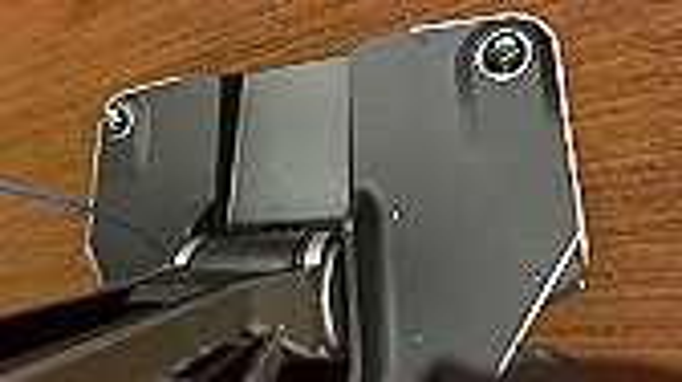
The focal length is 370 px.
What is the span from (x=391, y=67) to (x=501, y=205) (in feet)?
0.662

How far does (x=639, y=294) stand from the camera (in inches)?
20.78

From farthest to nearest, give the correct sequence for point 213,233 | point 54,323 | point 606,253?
point 606,253 → point 213,233 → point 54,323

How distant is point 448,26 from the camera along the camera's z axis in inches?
16.68

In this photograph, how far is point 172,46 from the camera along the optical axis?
844 millimetres

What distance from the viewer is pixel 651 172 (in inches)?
20.39

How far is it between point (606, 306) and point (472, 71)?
416 mm

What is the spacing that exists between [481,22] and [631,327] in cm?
48.5

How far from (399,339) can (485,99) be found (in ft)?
0.889

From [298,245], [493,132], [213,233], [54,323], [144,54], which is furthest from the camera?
[144,54]

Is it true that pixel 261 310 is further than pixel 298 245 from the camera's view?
No

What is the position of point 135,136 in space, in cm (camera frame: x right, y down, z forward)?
(-30.5, -8.2, 54.7)

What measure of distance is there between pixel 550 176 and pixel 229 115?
40.9 cm

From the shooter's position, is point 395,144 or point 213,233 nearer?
point 395,144

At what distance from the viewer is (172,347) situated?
0.183 meters

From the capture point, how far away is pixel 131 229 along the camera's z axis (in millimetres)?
525

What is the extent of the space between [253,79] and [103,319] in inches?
15.47

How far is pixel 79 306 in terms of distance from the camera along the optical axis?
9.53 inches

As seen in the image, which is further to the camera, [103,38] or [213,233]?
[103,38]

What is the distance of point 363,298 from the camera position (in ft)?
1.305

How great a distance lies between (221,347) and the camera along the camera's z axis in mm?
217

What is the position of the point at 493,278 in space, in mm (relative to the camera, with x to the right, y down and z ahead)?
(154, 88, 370)

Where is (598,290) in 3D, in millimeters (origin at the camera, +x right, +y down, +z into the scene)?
(383, 148, 544)
